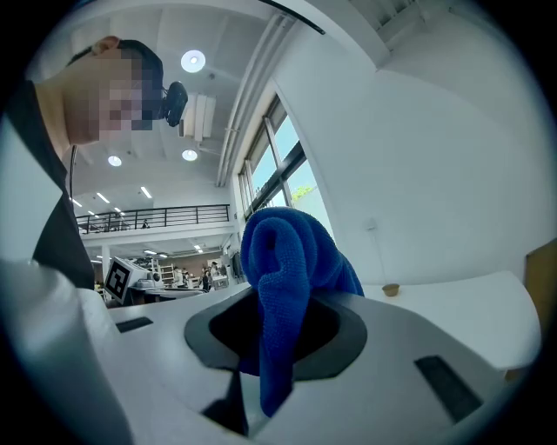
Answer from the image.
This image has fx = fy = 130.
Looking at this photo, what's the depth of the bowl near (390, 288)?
Roughly 0.65 m from the viewpoint.
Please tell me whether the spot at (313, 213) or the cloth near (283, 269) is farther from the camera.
That's the spot at (313, 213).
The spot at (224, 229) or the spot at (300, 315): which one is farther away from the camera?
Looks like the spot at (224, 229).
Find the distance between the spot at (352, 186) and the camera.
About 1.05 m from the camera.
